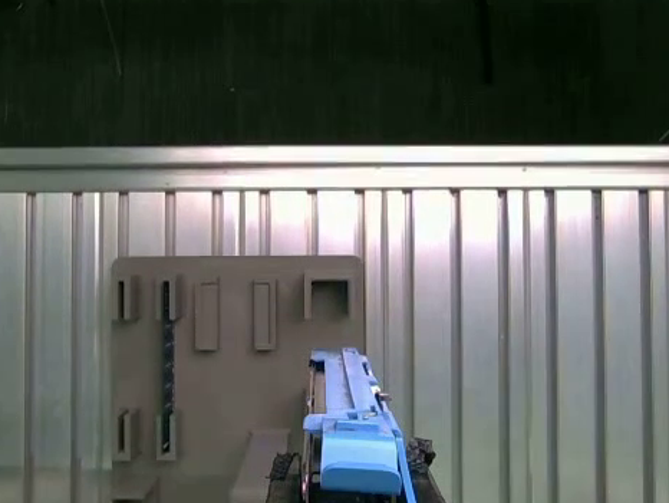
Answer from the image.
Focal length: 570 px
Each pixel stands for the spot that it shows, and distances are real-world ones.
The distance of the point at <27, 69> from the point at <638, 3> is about 1.4 m.
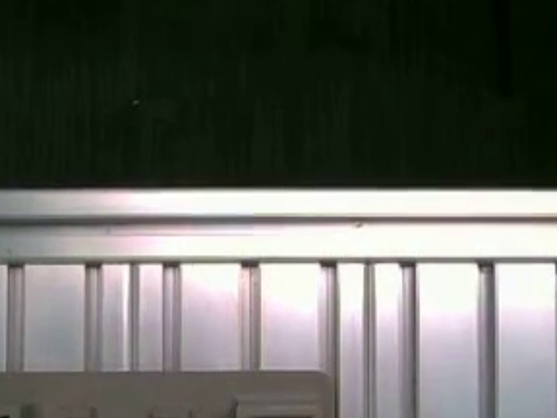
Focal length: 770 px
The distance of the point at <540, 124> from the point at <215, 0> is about 0.5 m.
